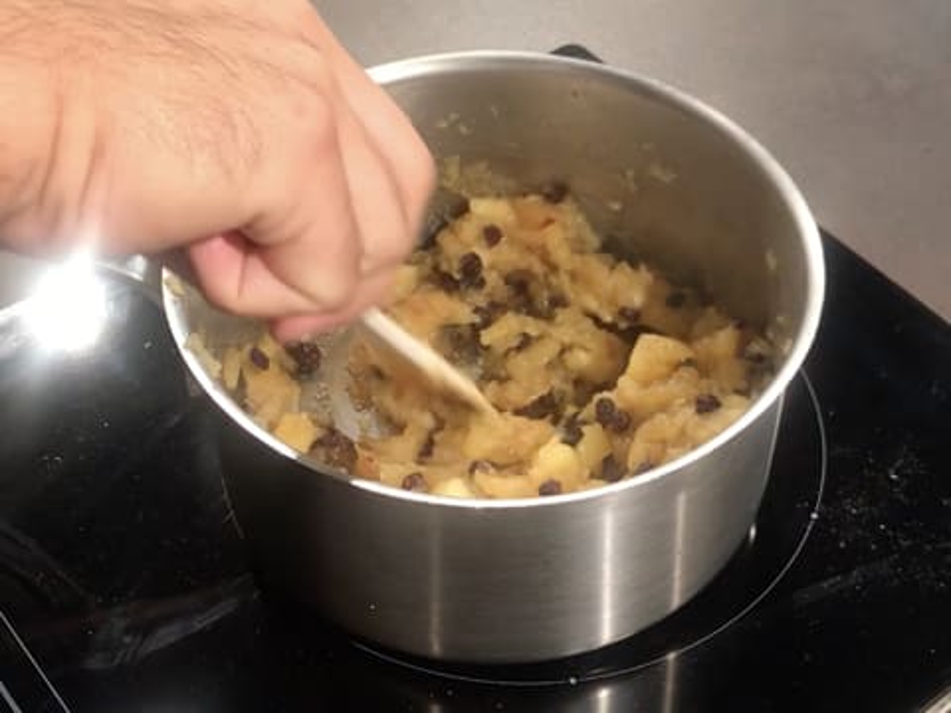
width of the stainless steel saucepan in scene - 18.0 centimetres.
